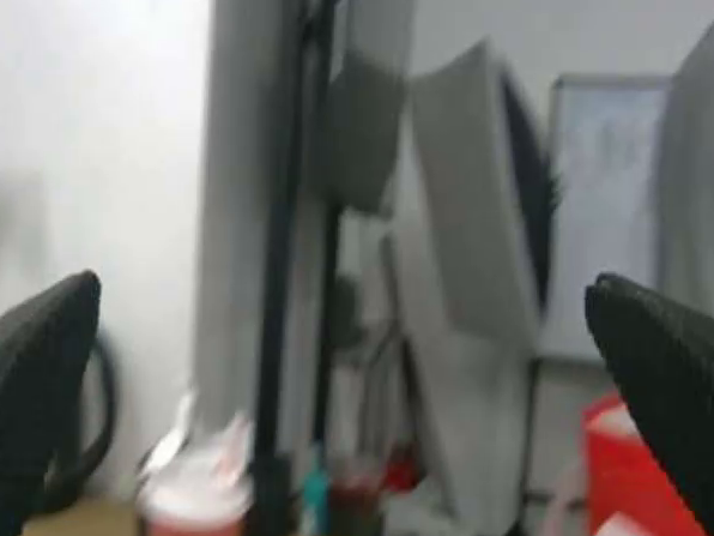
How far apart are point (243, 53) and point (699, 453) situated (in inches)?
38.71

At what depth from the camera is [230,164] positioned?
3.180ft

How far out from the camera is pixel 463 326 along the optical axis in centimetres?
210.6

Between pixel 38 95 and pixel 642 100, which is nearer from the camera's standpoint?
pixel 38 95

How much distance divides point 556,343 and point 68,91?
2.259 m

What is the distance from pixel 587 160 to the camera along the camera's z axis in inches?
102.35

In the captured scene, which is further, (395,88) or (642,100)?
(642,100)

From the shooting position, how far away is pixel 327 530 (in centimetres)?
128.8

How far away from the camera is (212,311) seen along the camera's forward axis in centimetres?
94.8

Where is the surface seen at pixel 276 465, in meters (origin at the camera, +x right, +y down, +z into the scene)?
(-0.122, 0.220, 0.851)

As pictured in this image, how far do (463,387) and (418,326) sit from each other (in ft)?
1.061

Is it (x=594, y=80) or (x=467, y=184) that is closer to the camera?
(x=467, y=184)

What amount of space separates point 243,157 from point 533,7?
2.366 meters

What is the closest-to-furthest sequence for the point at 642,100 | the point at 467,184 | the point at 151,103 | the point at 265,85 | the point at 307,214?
the point at 151,103
the point at 265,85
the point at 307,214
the point at 467,184
the point at 642,100

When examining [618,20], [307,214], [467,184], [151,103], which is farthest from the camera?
[618,20]

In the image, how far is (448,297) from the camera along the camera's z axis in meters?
2.134

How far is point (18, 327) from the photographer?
0.288 ft

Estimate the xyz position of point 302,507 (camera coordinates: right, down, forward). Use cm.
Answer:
(-11.2, 36.2, 116.1)

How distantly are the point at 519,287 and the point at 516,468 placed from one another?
4.997 ft

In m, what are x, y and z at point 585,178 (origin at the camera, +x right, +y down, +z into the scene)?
(0.960, -0.286, 2.604)

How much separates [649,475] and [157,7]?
0.821 metres

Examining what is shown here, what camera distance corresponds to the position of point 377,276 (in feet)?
9.262

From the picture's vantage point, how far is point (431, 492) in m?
2.479
